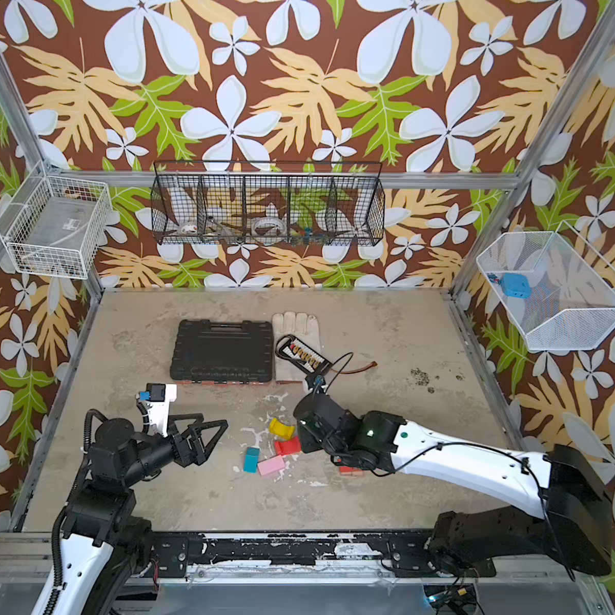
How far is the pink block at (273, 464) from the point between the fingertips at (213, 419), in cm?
23.8
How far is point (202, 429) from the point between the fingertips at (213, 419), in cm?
8.3
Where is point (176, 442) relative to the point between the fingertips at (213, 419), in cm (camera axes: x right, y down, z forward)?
-5.2, 1.5, -9.3
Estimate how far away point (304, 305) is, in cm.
120.6
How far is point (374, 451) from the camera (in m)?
0.541
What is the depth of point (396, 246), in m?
1.136
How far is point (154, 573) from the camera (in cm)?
73.0
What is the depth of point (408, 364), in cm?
105.7
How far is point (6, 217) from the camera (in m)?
0.803
